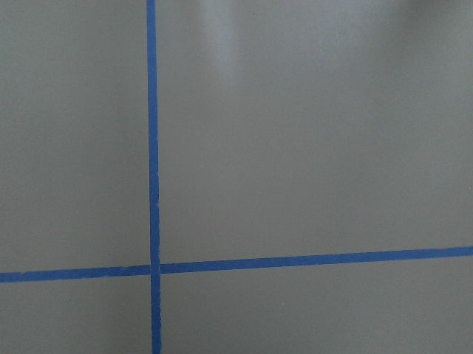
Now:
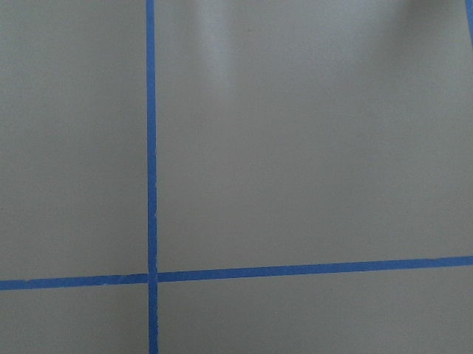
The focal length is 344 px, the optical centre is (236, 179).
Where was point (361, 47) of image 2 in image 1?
[369, 32]
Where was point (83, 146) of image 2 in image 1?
[80, 132]
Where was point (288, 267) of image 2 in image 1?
[295, 258]
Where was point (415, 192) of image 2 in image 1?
[423, 182]
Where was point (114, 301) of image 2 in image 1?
[115, 293]
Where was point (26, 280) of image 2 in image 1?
[22, 273]
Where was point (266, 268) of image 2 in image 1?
[272, 259]
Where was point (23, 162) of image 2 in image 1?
[17, 149]
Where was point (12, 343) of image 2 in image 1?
[8, 338]
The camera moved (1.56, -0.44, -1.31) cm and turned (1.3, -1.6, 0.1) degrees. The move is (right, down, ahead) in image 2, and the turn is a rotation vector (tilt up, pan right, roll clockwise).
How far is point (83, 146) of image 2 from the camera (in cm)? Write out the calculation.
In image 1: (80, 132)
Lens distortion: small
With the camera's turn undone = (80, 132) rotated by (-1.3, 1.6, -0.1) degrees = (92, 141)
Disparity in x = 92 - 83 = 9 px, too small to triangulate
Estimated depth: about 38.9 cm
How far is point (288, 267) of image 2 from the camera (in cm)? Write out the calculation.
In image 1: (295, 258)
Lens distortion: small
With the camera's turn undone = (295, 258) rotated by (-1.3, 1.6, -0.1) degrees = (305, 267)
Disparity in x = 305 - 288 = 17 px
Pixels from centre = 305 - 236 = 69 px
Depth = (focal length * move right - pixels from centre * move ahead) / disparity = (344 * 1.56 - 69 * (-1.31)) / 17 = (536.64 - (-90.39)) / 17 = 627.03 / 17 = 36.9 cm
